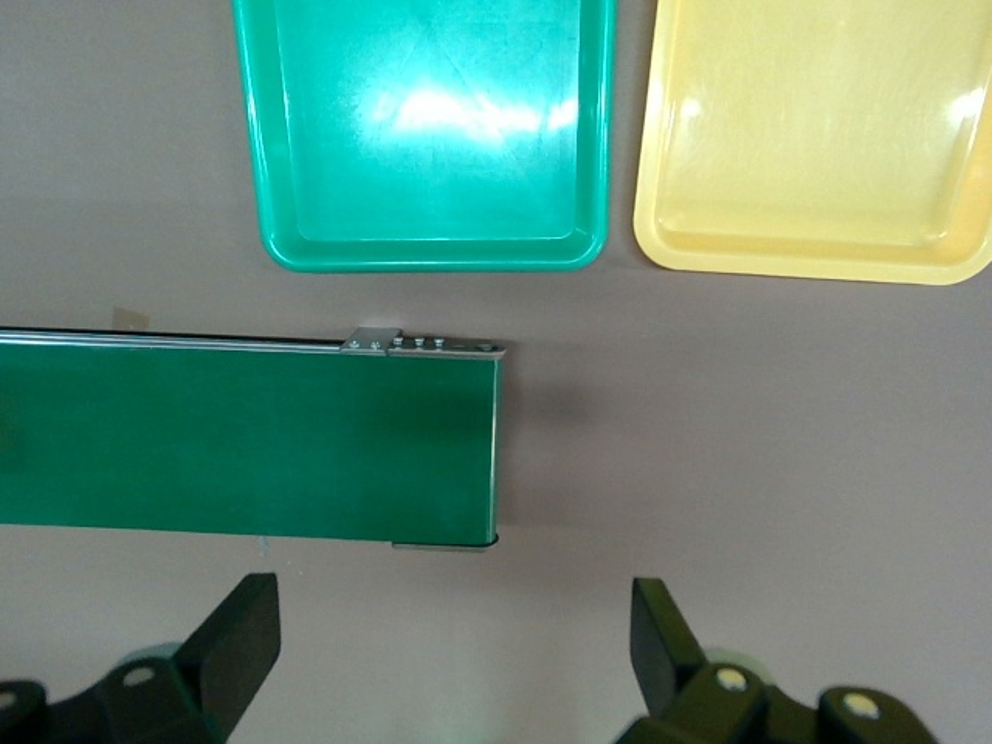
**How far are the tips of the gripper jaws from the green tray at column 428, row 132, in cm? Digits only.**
36.1

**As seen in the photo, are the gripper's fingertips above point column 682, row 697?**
yes

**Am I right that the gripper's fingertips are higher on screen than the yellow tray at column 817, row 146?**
no

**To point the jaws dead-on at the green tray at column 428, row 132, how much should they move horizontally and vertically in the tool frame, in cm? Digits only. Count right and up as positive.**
[-3.8, 20.3]

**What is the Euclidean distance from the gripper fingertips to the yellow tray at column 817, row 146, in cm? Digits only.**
42.3

